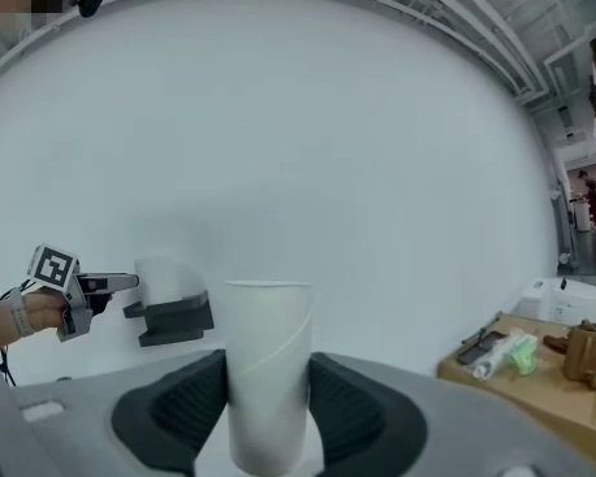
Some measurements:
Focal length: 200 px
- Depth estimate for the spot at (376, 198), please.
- It's 588 millimeters away.
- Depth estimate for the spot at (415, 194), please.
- It's 641 millimeters away.
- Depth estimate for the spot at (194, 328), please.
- It's 393 millimeters away.
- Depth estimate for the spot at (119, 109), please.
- It's 389 millimeters away.
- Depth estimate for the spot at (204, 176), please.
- It's 449 millimeters away.
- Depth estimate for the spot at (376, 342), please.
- It's 541 millimeters away.
